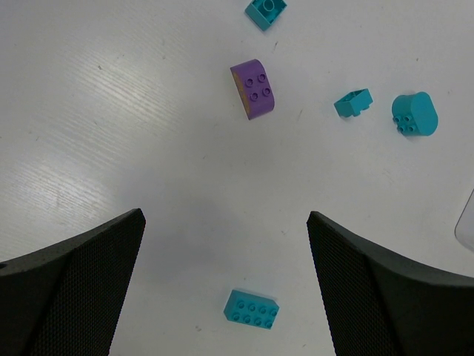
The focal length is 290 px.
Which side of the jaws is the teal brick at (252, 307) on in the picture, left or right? Right
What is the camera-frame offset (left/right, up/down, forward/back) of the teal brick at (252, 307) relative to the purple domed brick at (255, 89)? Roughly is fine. Left by 0.00 m, down by 0.26 m, forward by 0.04 m
